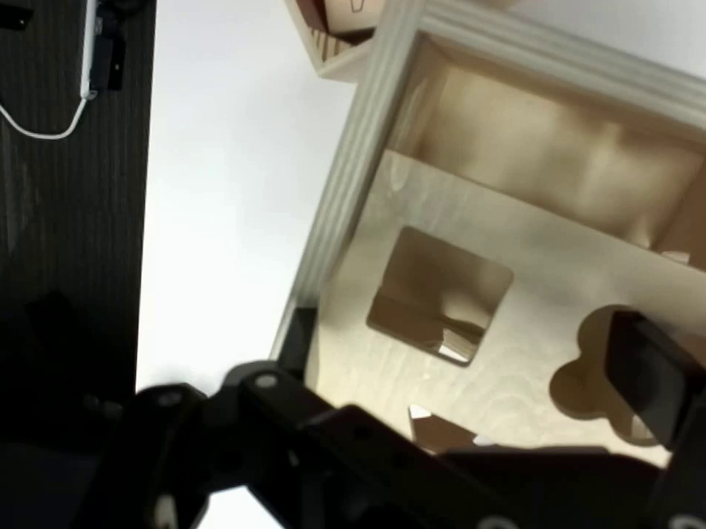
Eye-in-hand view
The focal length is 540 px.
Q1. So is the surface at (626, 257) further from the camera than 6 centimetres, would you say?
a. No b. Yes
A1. b

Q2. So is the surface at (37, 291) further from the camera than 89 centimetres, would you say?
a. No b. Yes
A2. b

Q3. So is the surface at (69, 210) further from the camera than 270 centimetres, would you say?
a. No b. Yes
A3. a

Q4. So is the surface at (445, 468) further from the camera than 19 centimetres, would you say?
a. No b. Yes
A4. a

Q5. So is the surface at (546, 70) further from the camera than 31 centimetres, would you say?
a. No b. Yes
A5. a

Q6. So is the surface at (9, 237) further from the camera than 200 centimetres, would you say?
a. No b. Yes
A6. a

